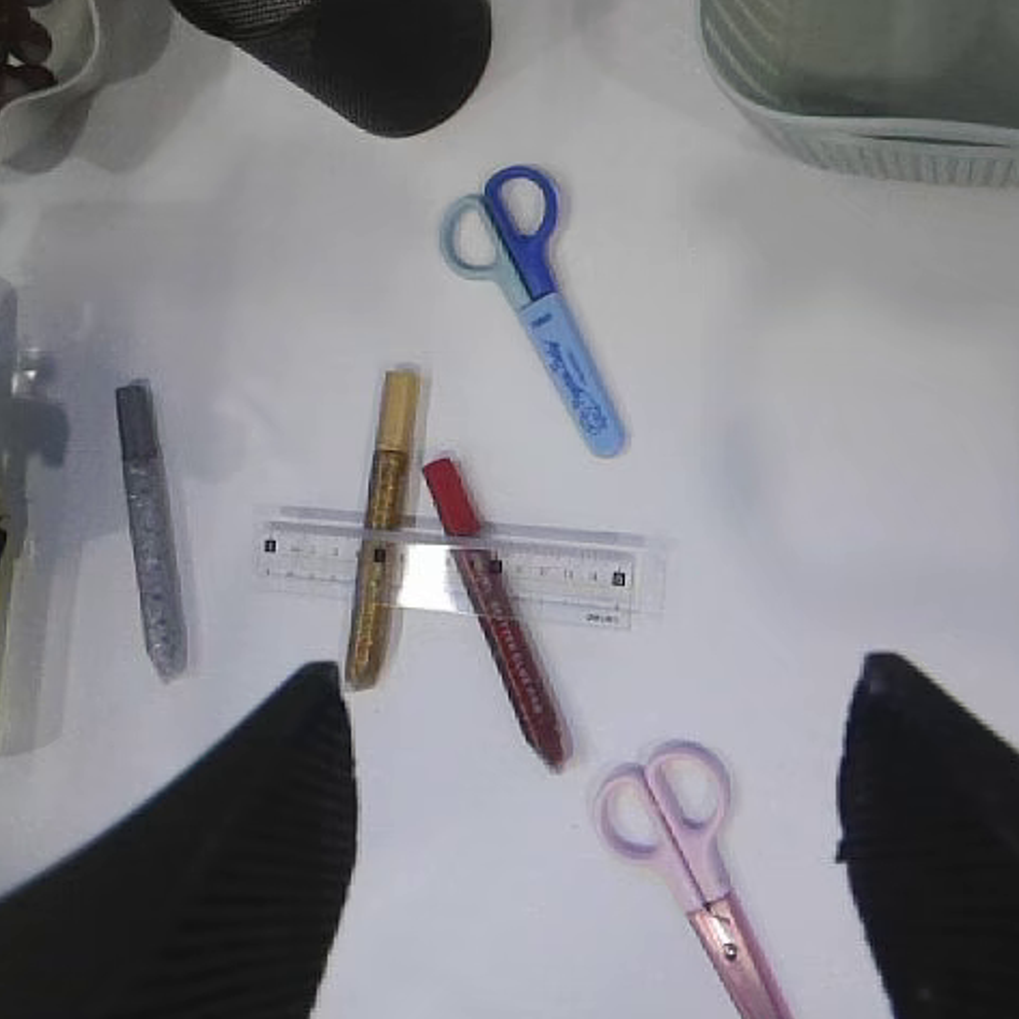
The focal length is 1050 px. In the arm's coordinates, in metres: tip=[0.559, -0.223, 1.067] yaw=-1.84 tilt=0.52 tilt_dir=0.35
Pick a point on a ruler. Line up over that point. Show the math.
Ruler: at (599, 580)
Spot straight below the gripper: (815, 528)
Error right in the image ≈ -0.081 m
Error up in the image ≈ -0.021 m
Image right, in the arm's axes = (cos(yaw), sin(yaw)) = (cos(-1.84), sin(-1.84)) = (-0.266, -0.964)
Image up, in the arm's axes = (-sin(yaw), cos(yaw)) = (0.964, -0.266)
Move = error right × image right + error up × image up = -0.081 × (-0.266, -0.964) + (-0.021) × (0.964, -0.266) = (0.001, 0.084) m
New position = tip + move = (0.559, -0.223) + (0.001, 0.084) = (0.560, -0.139) m
Length of the move = √(0.001² + 0.084²) = 0.084 m
Lined up before moving (within 0.02 m)? 0.084 ≥ 0.02, so no
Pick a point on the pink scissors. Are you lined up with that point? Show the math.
Pink scissors: at (686, 856)
Spot straight below the gripper: (815, 528)
Error right in the image ≈ -0.046 m
Error up in the image ≈ -0.120 m
Image right, in the arm's axes = (cos(yaw), sin(yaw)) = (cos(-1.84), sin(-1.84)) = (-0.266, -0.964)
Image up, in the arm's axes = (-sin(yaw), cos(yaw)) = (0.964, -0.266)
Move = error right × image right + error up × image up = -0.046 × (-0.266, -0.964) + (-0.120) × (0.964, -0.266) = (-0.103, 0.076) m
New position = tip + move = (0.559, -0.223) + (-0.103, 0.076) = (0.456, -0.147) m
Length of the move = √((-0.103)² + 0.076²) = 0.128 m
Lined up (within 0.02 m)? 0.128 ≥ 0.02, so no
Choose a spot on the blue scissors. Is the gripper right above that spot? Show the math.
Blue scissors: at (518, 268)
Spot straight below the gripper: (815, 528)
Error right in the image ≈ -0.116 m
Error up in the image ≈ 0.102 m
Image right, in the arm's axes = (cos(yaw), sin(yaw)) = (cos(-1.84), sin(-1.84)) = (-0.266, -0.964)
Image up, in the arm's axes = (-sin(yaw), cos(yaw)) = (0.964, -0.266)
Move = error right × image right + error up × image up = -0.116 × (-0.266, -0.964) + 0.102 × (0.964, -0.266) = (0.129, 0.085) m
New position = tip + move = (0.559, -0.223) + (0.129, 0.085) = (0.688, -0.138) m
Length of the move = √(0.129² + 0.085²) = 0.154 m
Lined up (within 0.02 m)? 0.154 ≥ 0.02, so no
